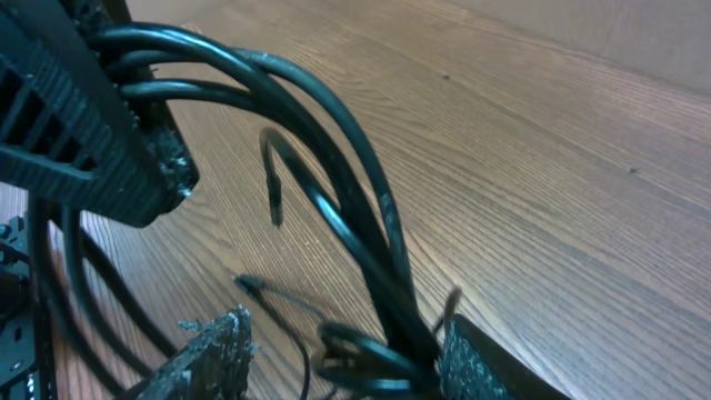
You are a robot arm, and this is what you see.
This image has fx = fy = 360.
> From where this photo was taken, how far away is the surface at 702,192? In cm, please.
34.3 centimeters.
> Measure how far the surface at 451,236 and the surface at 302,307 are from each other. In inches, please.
6.4 inches.
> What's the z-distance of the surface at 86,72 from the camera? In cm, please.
6.9 centimeters.
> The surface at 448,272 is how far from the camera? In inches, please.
13.4 inches.
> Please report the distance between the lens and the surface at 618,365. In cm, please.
27.1 centimeters.
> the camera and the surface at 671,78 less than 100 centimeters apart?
Yes.
